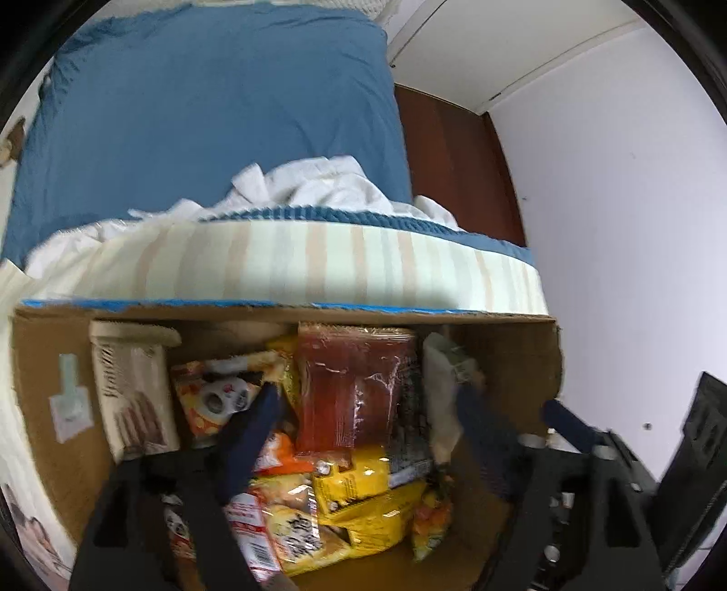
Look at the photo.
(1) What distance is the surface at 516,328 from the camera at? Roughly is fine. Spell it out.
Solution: twenty centimetres
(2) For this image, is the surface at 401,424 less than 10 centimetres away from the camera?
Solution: no
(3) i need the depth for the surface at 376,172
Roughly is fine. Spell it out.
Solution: sixty centimetres
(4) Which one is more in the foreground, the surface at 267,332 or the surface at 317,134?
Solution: the surface at 267,332
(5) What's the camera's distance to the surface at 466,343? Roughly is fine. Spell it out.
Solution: twenty-five centimetres
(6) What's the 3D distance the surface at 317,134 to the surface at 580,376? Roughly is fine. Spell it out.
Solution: one hundred seventy-nine centimetres
